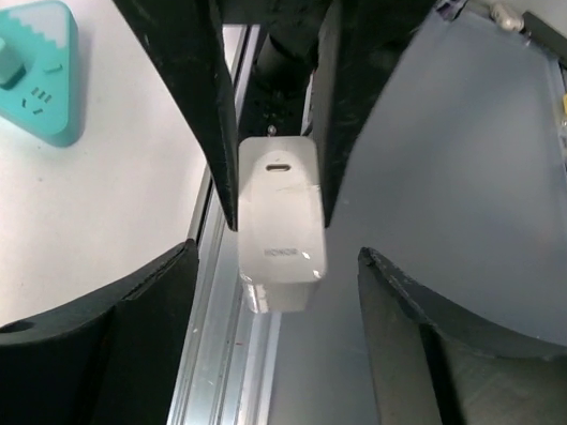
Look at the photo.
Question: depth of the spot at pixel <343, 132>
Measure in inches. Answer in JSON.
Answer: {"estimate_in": 5.0}

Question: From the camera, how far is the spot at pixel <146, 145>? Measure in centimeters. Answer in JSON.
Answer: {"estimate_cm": 42.1}

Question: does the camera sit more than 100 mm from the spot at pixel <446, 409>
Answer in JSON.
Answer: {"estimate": false}

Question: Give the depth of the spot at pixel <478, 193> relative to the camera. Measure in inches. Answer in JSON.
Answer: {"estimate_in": 21.4}

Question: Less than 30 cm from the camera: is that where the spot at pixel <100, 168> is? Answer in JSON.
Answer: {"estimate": false}

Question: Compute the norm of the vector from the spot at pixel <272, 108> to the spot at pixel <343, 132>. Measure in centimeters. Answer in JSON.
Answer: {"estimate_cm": 35.4}

